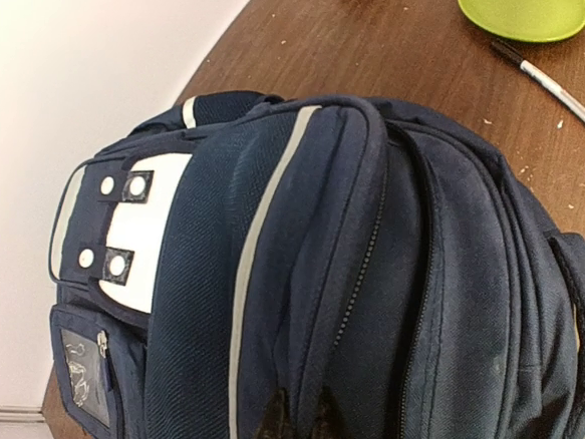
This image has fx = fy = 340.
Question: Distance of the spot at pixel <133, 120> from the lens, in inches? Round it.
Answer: About 20 inches from the camera.

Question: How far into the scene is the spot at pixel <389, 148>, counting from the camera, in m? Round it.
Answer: Looks like 0.15 metres.

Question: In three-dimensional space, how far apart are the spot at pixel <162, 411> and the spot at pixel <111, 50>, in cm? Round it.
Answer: My estimate is 50 centimetres.

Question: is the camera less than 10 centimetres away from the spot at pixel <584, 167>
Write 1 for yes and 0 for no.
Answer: 0

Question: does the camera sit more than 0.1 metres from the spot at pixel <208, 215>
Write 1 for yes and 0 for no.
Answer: 1

